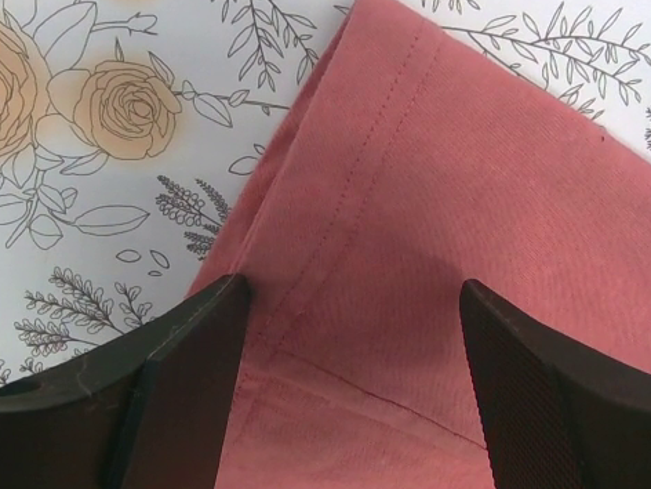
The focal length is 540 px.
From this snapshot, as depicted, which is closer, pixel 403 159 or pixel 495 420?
pixel 495 420

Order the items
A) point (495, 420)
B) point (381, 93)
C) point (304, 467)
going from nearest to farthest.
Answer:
point (495, 420) → point (381, 93) → point (304, 467)

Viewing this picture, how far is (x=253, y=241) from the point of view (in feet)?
0.490

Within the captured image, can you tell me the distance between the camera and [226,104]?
145 millimetres

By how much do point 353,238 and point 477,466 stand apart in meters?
0.083

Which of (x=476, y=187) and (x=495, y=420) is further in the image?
(x=476, y=187)

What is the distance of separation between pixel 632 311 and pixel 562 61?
0.245ft

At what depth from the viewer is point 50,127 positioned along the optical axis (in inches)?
5.80

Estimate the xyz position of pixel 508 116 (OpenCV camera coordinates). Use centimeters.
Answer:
(4.9, -3.4, 14.0)

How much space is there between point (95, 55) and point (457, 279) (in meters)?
0.114

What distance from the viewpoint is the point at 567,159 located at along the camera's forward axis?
143mm

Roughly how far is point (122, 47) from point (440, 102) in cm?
8.5

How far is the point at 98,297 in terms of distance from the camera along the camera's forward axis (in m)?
0.158

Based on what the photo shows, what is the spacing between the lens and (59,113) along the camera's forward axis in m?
0.147

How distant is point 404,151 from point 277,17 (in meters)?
0.048

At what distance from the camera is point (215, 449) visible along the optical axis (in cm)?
12.4

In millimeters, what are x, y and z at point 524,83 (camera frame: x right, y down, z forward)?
(53, -43, 140)

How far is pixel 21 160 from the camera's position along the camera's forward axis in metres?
0.150

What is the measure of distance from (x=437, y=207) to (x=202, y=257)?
67mm

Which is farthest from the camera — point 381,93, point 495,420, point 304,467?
point 304,467

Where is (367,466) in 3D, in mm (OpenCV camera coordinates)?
(13, 67, 167)

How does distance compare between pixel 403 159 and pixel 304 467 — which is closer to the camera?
pixel 403 159

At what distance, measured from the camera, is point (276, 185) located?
14.6cm
